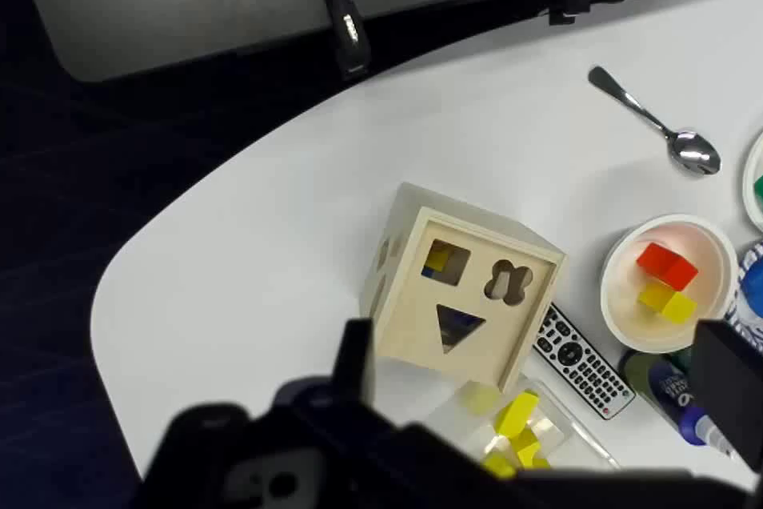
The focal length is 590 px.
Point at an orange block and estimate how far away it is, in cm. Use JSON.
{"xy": [666, 266], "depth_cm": 61.4}
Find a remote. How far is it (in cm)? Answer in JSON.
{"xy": [563, 346], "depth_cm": 67.0}
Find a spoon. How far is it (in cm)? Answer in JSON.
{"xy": [691, 150], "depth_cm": 62.3}
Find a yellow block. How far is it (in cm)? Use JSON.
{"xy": [513, 415], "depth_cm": 66.7}
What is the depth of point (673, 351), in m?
0.662
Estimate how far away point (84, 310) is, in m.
1.359
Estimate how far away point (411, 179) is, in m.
0.608
